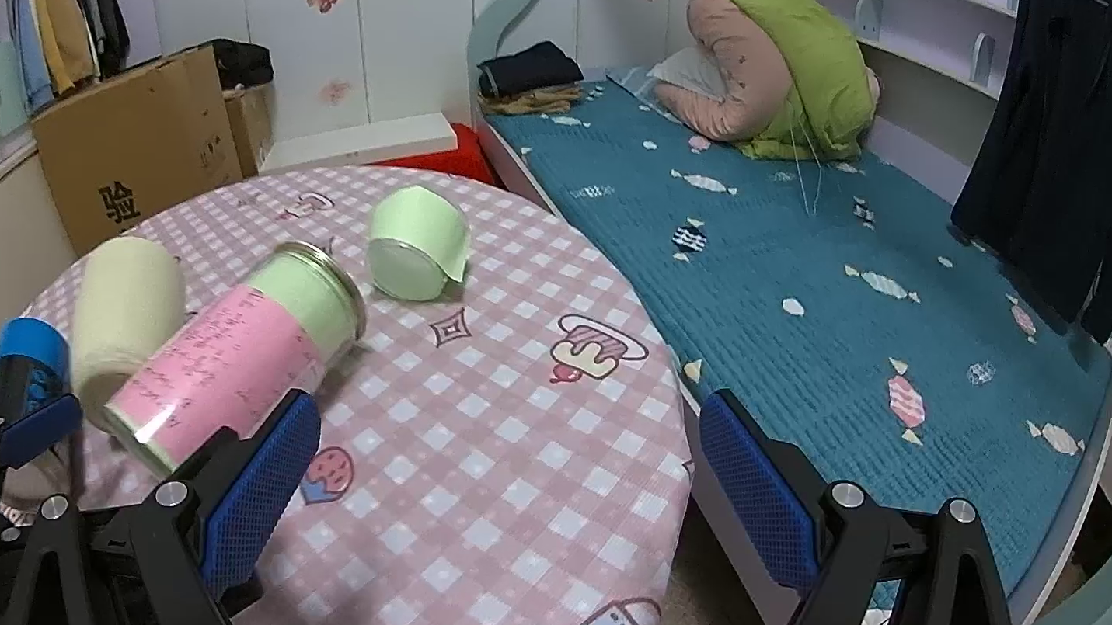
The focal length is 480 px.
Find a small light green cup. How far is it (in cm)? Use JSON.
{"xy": [420, 237], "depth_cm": 26.9}
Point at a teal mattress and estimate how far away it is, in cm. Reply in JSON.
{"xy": [878, 342], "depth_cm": 58.9}
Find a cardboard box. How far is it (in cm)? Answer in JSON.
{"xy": [140, 143], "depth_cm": 79.1}
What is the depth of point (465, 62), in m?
1.619
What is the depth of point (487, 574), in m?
0.153
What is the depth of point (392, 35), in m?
1.496
